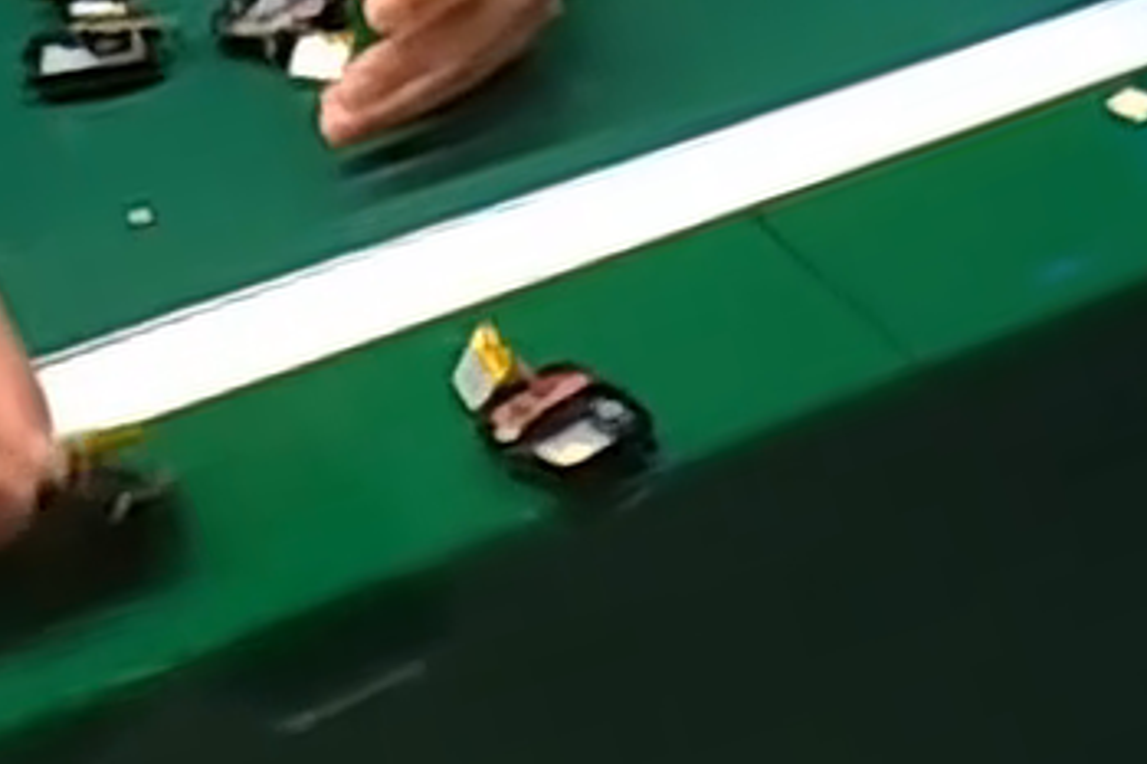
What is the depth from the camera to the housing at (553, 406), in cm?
60.0
